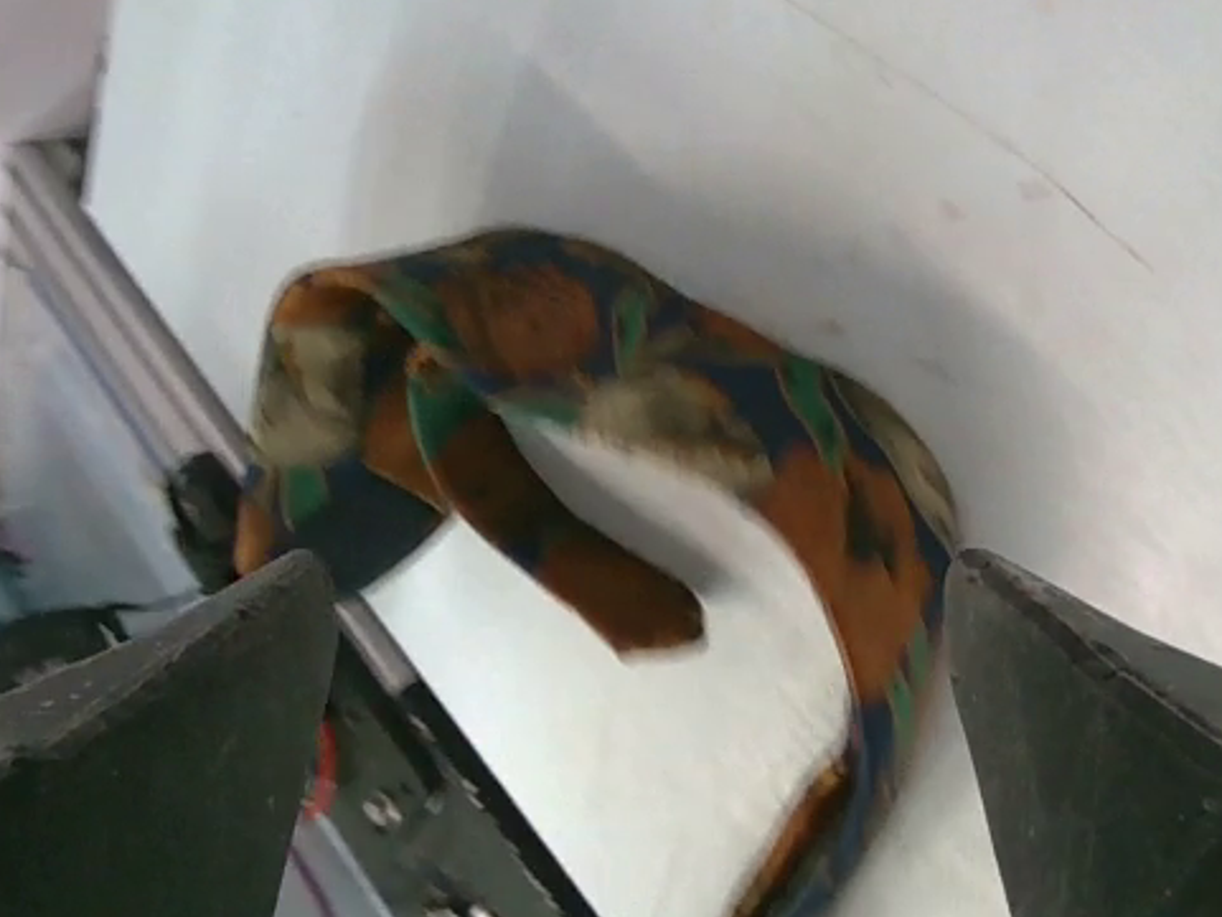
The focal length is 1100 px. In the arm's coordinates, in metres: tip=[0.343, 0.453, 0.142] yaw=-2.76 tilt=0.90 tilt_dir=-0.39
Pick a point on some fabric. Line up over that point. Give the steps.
Fabric: pixel (491, 331)
Spot straight below the gripper: (1038, 384)
Gap right in the picture ≈ -0.120 m
Gap up in the picture ≈ 0.005 m
Picture right, in the arm's axes = (cos(yaw), sin(yaw)) = (cos(-2.76), sin(-2.76)) = (-0.928, -0.372)
Picture up, in the arm's axes = (-sin(yaw), cos(yaw)) = (0.372, -0.928)
Move = gap right × picture right + gap up × picture up = -0.120 × (-0.928, -0.372) + 0.005 × (0.372, -0.928) = (0.113, 0.040) m
Goal = tip + move = (0.343, 0.453) + (0.113, 0.040) = (0.456, 0.493) m
Length of the move = √(0.113² + 0.040²) = 0.120 m
Already lined up (within 0.02 m)? 0.120 ≥ 0.02, so no
